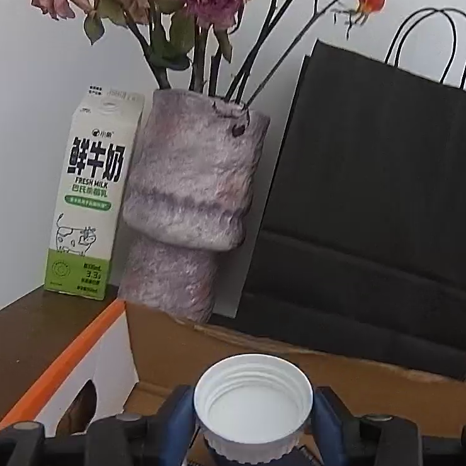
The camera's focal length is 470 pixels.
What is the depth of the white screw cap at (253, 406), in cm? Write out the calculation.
Real span ≈ 3.4 cm
Opposite edges: (253, 354), (253, 465)
Span in the image = 465 − 354 = 111 px
Distance from the camera = focal length × real span ÷ span in the image = 470 × 3.4 ÷ 111 = 14.4 cm
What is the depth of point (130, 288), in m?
0.490
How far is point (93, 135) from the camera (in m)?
0.454
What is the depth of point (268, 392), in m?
0.138
